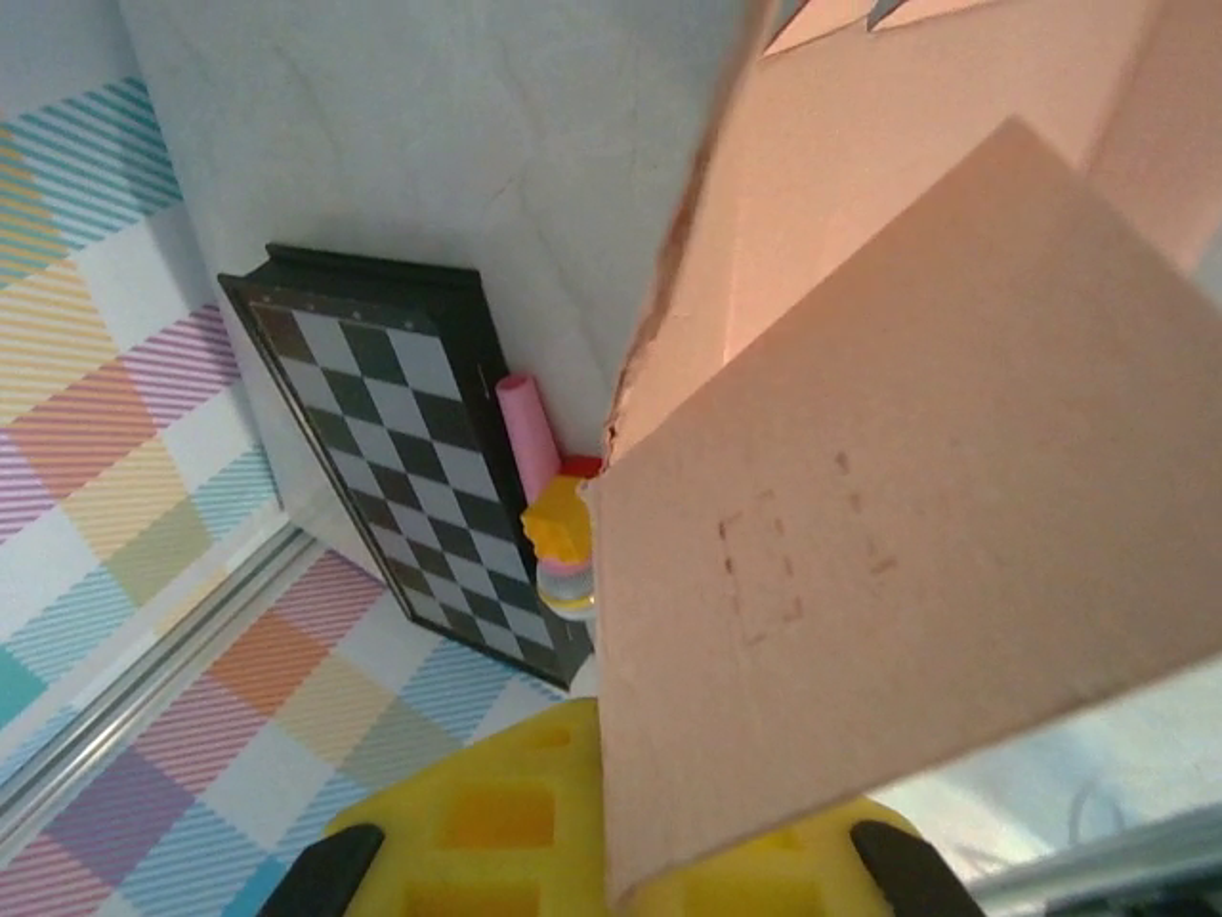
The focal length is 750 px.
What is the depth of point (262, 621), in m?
0.799
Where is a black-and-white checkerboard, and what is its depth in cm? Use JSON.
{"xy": [392, 449], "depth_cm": 49.2}
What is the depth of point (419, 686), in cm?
78.3
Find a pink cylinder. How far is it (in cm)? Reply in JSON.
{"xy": [526, 430], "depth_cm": 43.6}
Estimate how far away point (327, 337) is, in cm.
44.4
